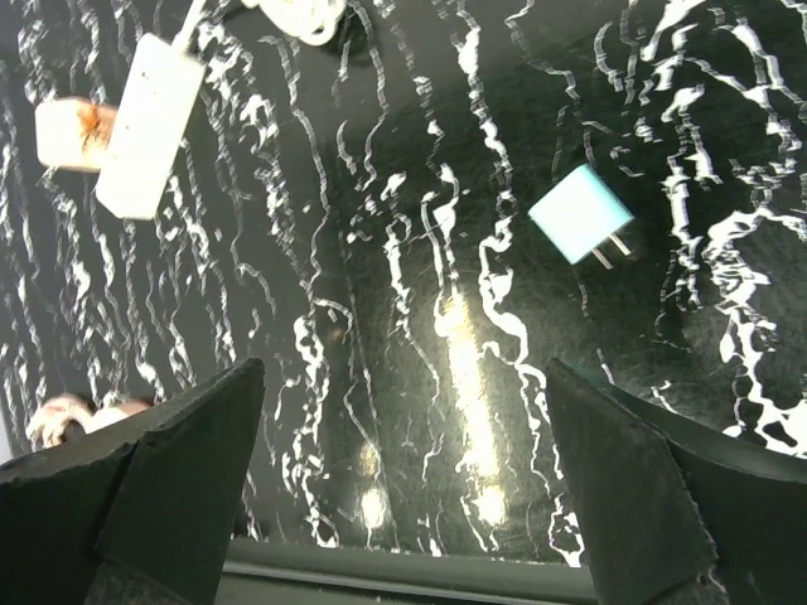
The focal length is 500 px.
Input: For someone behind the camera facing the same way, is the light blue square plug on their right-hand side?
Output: yes
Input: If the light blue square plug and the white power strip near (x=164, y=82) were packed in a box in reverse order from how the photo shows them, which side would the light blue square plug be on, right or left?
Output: left
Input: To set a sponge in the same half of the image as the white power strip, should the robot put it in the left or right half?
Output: left
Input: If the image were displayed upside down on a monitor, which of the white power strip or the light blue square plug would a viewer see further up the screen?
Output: the light blue square plug
